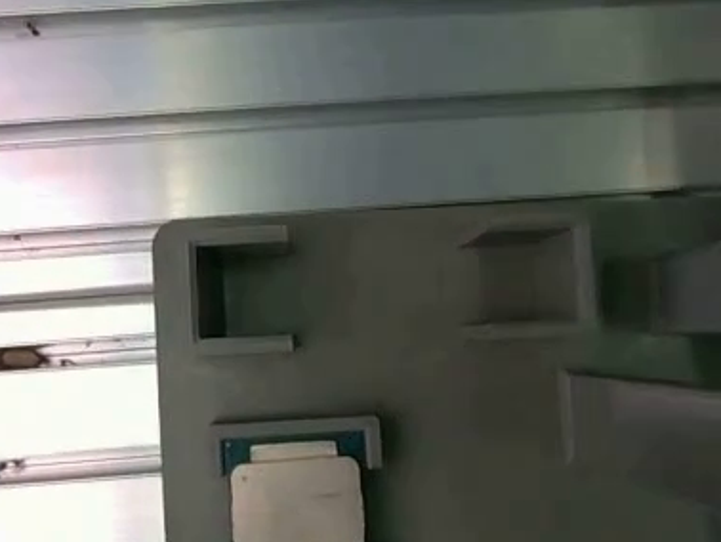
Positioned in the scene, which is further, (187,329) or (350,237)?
(350,237)

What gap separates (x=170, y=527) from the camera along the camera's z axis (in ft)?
0.83

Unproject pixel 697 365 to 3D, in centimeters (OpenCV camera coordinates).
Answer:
(12.2, 3.4, 27.8)

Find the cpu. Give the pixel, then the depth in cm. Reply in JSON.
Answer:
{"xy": [300, 521], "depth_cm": 24.4}

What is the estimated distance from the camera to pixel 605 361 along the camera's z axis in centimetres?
27.4

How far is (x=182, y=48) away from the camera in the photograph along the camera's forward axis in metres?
0.27

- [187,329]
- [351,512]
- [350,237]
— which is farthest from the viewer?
[350,237]

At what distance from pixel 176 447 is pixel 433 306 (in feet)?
0.34

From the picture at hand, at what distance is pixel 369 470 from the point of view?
26.3cm

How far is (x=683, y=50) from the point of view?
0.955 ft

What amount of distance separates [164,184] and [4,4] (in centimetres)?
8.8

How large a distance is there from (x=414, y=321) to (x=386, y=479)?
0.185ft

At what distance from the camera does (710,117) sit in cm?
29.0

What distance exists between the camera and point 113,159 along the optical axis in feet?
0.88

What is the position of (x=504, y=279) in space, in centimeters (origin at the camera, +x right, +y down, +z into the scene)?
(5.1, 0.3, 27.1)

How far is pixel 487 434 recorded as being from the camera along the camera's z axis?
0.878 feet

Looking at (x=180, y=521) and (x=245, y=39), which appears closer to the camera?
(x=180, y=521)

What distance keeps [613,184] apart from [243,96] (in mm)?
140
